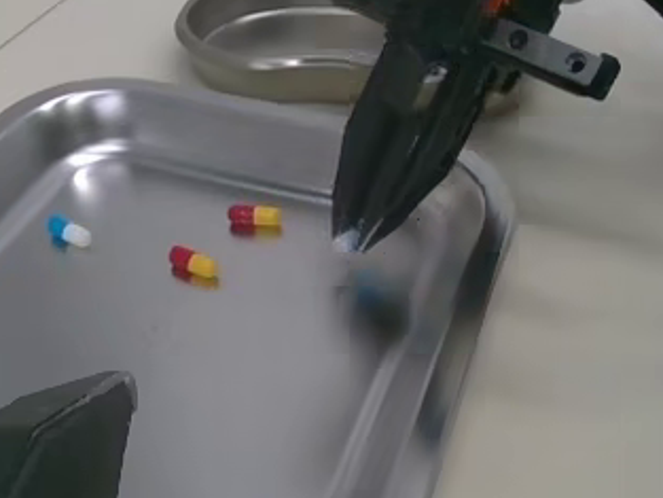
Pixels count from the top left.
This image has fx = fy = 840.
Operator: Would you say pixel (481,475) sits under 60 centimeters away from the camera?
(A) No (B) Yes
Robot: (B) Yes
Operator: For this image, determine the depth of pixel (431,49).
(A) 115 centimeters (B) 55 centimeters (C) 13 centimeters (D) 26 centimeters
Robot: (D) 26 centimeters
Operator: If you measured from the camera, would pixel (517,297) or pixel (170,92) be closer?
(A) pixel (170,92) (B) pixel (517,297)
Robot: (B) pixel (517,297)
Operator: distance pixel (195,210) and pixel (517,297)
(A) 20 centimeters (B) 13 centimeters
Robot: (B) 13 centimeters
Operator: Which one is less deep in the scene, pixel (585,482) or pixel (195,210)?
(A) pixel (585,482) (B) pixel (195,210)
Robot: (A) pixel (585,482)
Operator: What's the distance to pixel (255,143) from the camera position?
(A) 34 centimeters (B) 18 centimeters
Robot: (A) 34 centimeters
